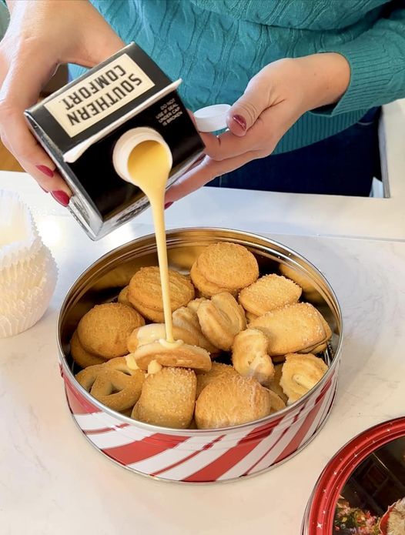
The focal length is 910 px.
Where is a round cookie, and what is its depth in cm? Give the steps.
Position in the image: (232, 402)
Endpoints: (195, 412), (269, 394)
Apparent span = sqrt((269 - 195)**2 + (412 - 394)**2) = 76 px
Real span ~ 5.1 cm
Depth = focal length * real span / apparent span = 910 * 5.1 / 76 = 61.1 cm
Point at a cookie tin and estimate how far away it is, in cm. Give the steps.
Position in the image: (196, 443)
Endpoints: (90, 268), (286, 459)
Apparent span = sqrt((286 - 90)**2 + (459 - 268)**2) = 274 px
Real span ~ 18.8 cm
Depth = focal length * real span / apparent span = 910 * 18.8 / 274 = 62.4 cm
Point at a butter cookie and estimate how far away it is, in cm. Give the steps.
Position in the image: (292, 328)
Endpoints: (249, 327), (324, 327)
Apparent span = 324 - 249 = 75 px
Real span ~ 5.5 cm
Depth = focal length * real span / apparent span = 910 * 5.5 / 75 = 66.7 cm
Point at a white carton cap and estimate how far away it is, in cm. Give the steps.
Position in the image: (212, 118)
Endpoints: (196, 124), (229, 108)
Apparent span = sqrt((229 - 196)**2 + (124 - 108)**2) = 37 px
Real span ~ 2.6 cm
Depth = focal length * real span / apparent span = 910 * 2.6 / 37 = 63.9 cm
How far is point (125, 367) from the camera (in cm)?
66.2
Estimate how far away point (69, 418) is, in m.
0.674
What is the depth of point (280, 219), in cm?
85.8
